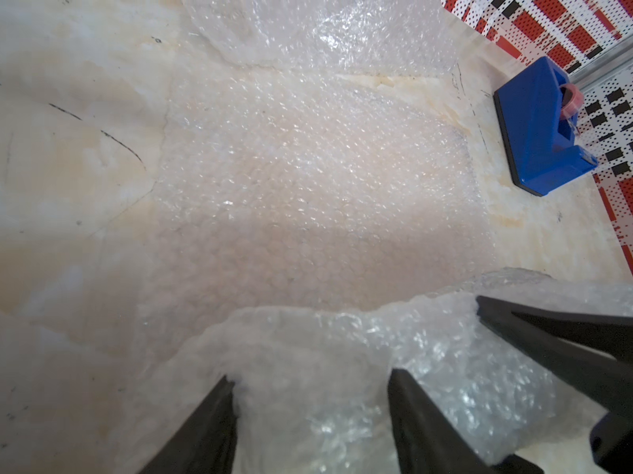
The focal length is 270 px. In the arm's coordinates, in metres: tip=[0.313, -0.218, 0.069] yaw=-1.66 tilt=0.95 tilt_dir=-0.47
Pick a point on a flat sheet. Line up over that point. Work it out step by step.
Flat sheet: at (300, 172)
Going straight down, the gripper lands at: (264, 373)
Error right in the picture: about 0.017 m
Error up in the picture: about 0.121 m
Picture right, in the arm's axes = (cos(yaw), sin(yaw)) = (cos(-1.66), sin(-1.66)) = (-0.089, -0.996)
Picture up, in the arm's axes = (-sin(yaw), cos(yaw)) = (0.996, -0.089)
Move = error right * picture right + error up * picture up = 0.017 * (-0.089, -0.996) + 0.121 * (0.996, -0.089) = (0.119, -0.028) m
New position = tip + move = (0.313, -0.218) + (0.119, -0.028) = (0.432, -0.246) m
Distance to move = sqrt(0.119^2 + (-0.028)^2) = 0.122 m
Lined up before moving (within 0.02 m)? 0.122 >= 0.02, so no
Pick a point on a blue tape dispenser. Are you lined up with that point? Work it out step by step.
Blue tape dispenser: at (535, 131)
Going straight down, the gripper lands at: (264, 373)
Error right in the picture: about 0.316 m
Error up in the picture: about 0.244 m
Picture right, in the arm's axes = (cos(yaw), sin(yaw)) = (cos(-1.66), sin(-1.66)) = (-0.089, -0.996)
Picture up, in the arm's axes = (-sin(yaw), cos(yaw)) = (0.996, -0.089)
Move = error right * picture right + error up * picture up = 0.316 * (-0.089, -0.996) + 0.244 * (0.996, -0.089) = (0.215, -0.336) m
New position = tip + move = (0.313, -0.218) + (0.215, -0.336) = (0.528, -0.554) m
Distance to move = sqrt(0.215^2 + (-0.336)^2) = 0.399 m
Lined up (within 0.02 m)? 0.399 >= 0.02, so no
